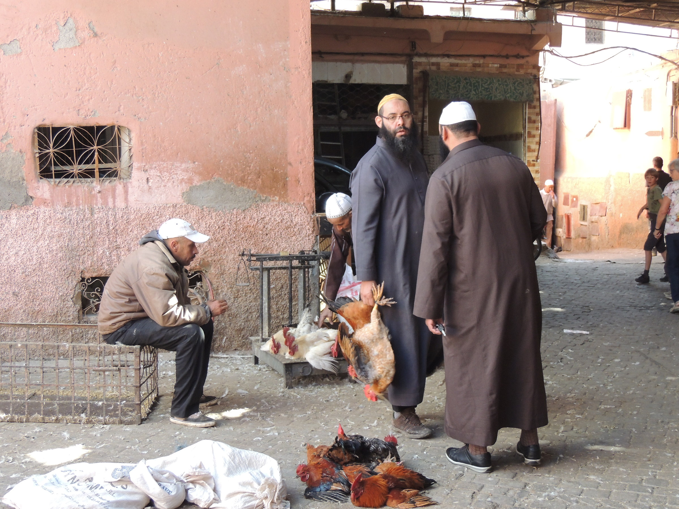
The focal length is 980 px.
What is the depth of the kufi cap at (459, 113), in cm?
478.1
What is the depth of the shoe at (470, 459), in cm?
464.1
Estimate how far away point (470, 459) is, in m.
4.59
